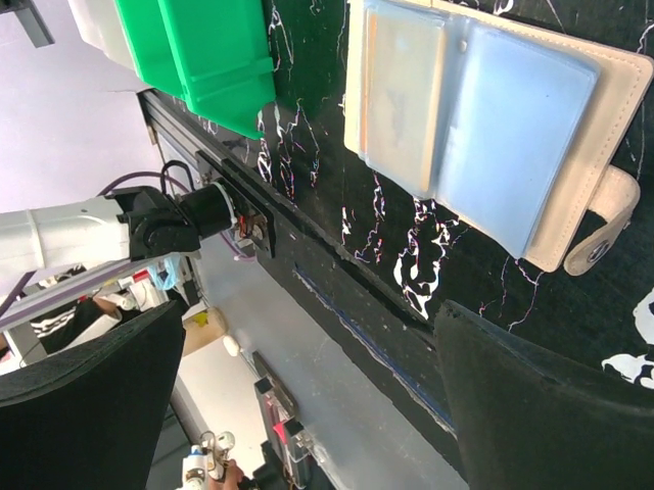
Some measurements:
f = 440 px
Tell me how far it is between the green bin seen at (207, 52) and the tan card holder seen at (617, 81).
0.256 meters.
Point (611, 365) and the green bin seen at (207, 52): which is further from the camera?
The green bin seen at (207, 52).
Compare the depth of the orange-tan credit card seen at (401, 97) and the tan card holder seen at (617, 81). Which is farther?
The orange-tan credit card.
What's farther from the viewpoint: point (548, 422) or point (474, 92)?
Point (474, 92).
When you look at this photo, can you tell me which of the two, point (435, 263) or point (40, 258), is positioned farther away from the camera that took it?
Point (40, 258).
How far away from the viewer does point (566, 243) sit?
0.206 meters.
